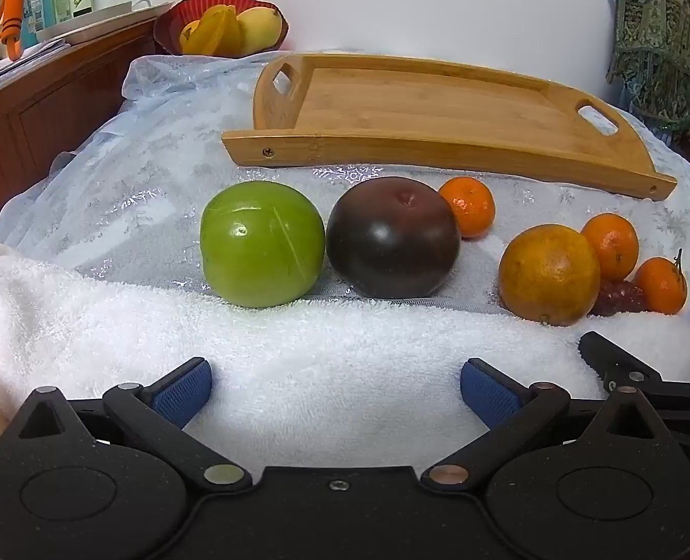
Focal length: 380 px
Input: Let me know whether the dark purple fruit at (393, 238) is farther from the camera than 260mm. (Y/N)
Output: N
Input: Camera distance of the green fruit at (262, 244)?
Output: about 149mm
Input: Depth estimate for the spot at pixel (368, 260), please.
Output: about 170mm
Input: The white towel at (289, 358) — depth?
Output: about 149mm
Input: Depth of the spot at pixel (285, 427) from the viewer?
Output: about 130mm
